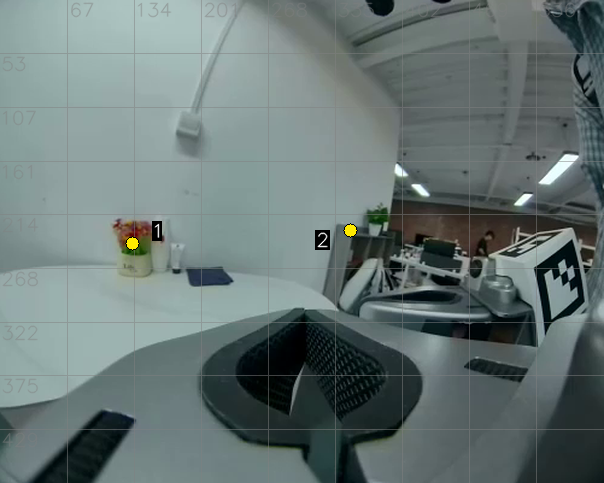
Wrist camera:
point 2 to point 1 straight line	112.1 centimeters
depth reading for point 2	117.5 centimeters
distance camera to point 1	45.1 centimeters
